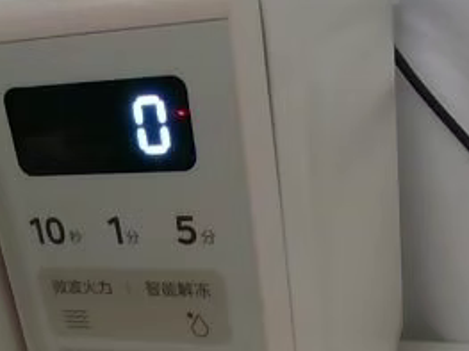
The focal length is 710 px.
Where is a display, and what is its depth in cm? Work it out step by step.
Position in the image: (127, 123)
Edge pixels: (97, 82), (103, 171)
Span in pixels = sqrt((103 - 97)^2 + (171 - 82)^2) = 89 px
Actual span ≈ 2.3 cm
Distance from the camera = focal length * actual span / span in pixels = 710 * 2.3 / 89 = 18.3 cm
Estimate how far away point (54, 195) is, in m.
0.194
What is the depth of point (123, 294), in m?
0.200
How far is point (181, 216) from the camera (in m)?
0.185
